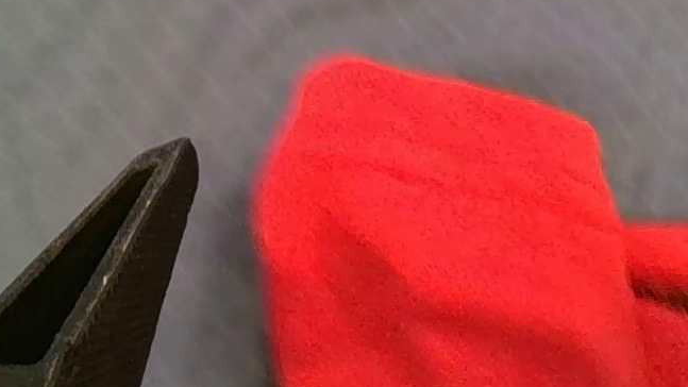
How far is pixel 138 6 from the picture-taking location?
15.2 cm

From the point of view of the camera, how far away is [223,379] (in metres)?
0.138

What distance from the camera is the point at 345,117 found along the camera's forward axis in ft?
0.453

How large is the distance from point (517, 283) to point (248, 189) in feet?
0.190

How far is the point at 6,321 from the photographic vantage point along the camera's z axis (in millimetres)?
82

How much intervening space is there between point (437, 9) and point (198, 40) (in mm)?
54

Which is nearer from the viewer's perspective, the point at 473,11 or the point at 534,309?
the point at 534,309

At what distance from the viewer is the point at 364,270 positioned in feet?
0.422

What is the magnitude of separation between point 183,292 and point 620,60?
110mm

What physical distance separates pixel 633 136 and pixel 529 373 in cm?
6.5

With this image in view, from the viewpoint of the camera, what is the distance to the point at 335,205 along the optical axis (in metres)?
0.132

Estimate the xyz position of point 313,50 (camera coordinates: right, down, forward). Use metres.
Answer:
(-0.006, -0.031, 0.153)

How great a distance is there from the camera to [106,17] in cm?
15.1

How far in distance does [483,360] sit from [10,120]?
10.5 cm

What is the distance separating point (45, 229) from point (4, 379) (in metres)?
0.073

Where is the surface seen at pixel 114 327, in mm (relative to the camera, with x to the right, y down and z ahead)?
(-28, 17, 88)

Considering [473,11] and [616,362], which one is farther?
[473,11]

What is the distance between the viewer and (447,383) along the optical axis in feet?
0.393

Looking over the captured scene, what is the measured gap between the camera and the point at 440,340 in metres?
0.122

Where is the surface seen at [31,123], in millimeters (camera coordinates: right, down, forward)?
(-63, -14, 146)
